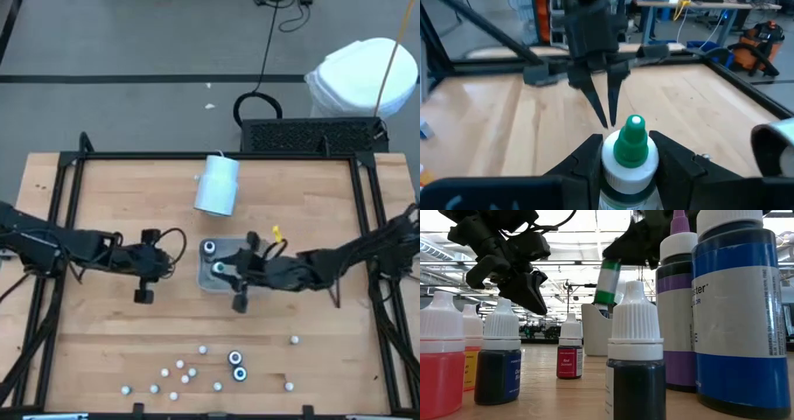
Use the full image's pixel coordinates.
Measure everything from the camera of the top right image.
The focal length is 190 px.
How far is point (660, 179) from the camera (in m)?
0.086
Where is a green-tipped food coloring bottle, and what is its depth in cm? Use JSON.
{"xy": [628, 152], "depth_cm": 7.4}
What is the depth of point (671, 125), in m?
0.369
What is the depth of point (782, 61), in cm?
285.3
